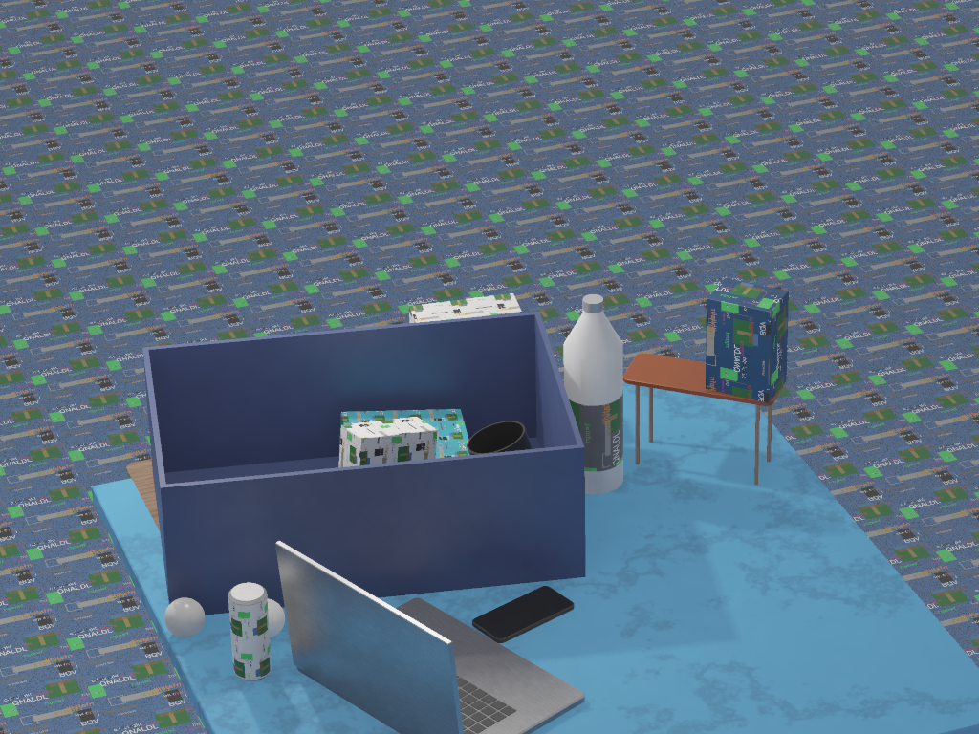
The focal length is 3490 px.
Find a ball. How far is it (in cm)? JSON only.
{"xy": [184, 617], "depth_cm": 489.6}
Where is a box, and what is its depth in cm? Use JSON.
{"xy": [747, 339], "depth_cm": 512.5}
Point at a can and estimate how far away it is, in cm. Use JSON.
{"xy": [250, 632], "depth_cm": 479.0}
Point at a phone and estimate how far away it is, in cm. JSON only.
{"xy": [523, 615], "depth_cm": 494.8}
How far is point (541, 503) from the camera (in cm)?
496.8
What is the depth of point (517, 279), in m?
7.430
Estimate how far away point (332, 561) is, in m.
4.965
